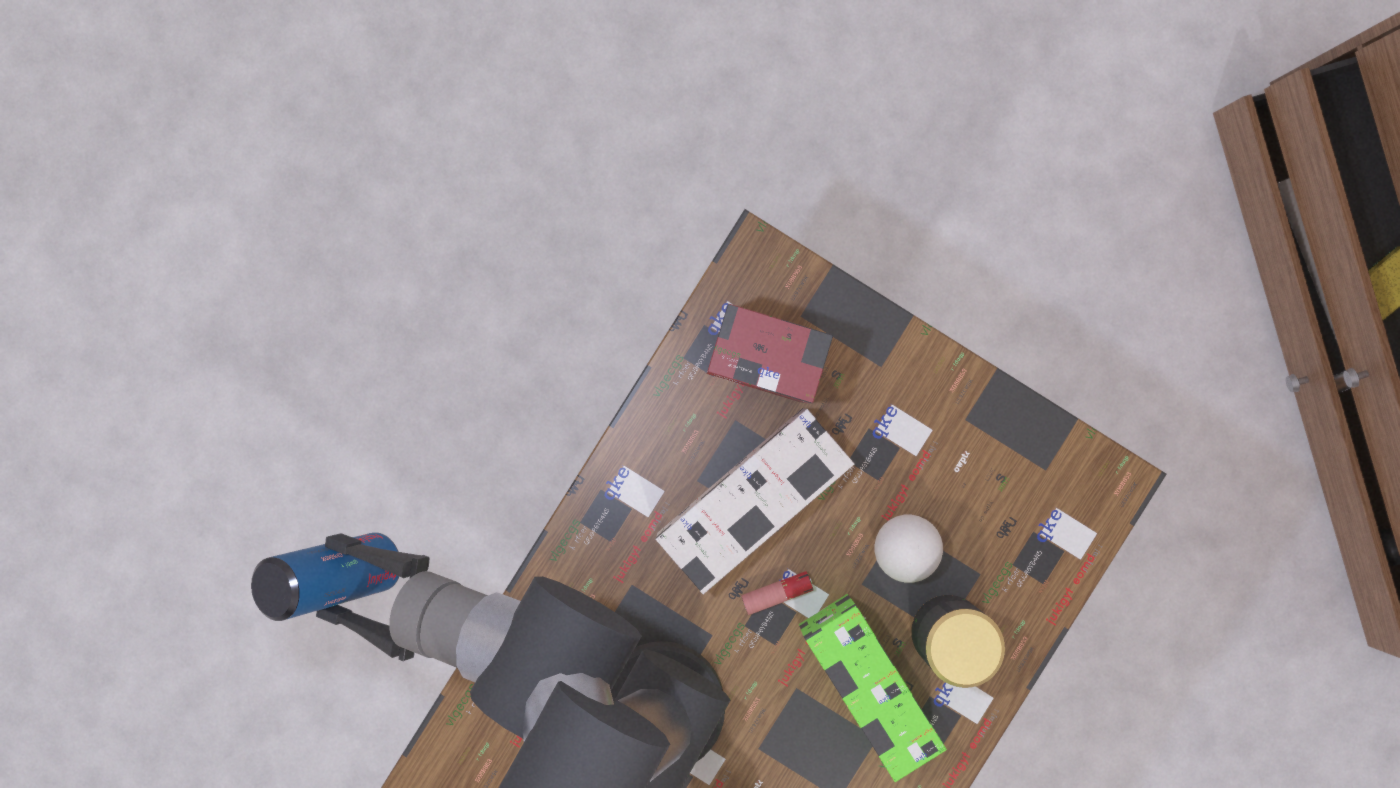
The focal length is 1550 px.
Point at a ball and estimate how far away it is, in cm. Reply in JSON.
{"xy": [908, 548], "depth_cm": 149.0}
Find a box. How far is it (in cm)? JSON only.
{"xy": [871, 687], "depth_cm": 146.7}
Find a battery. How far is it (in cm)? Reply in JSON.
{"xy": [777, 592], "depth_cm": 153.5}
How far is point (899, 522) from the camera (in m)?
1.506
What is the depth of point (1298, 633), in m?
2.372
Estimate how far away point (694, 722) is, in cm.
142.0
